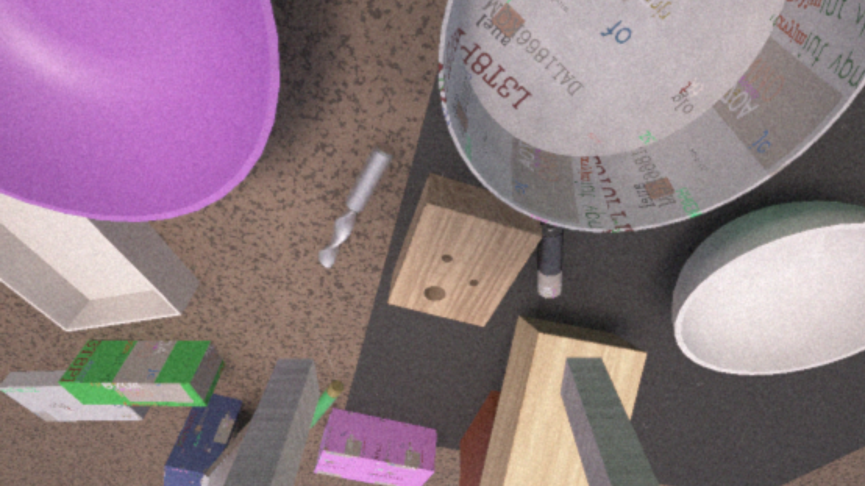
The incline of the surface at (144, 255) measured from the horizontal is 90°.
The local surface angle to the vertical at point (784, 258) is 90°.
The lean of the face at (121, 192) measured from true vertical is 25°.
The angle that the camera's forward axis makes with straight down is 42°.
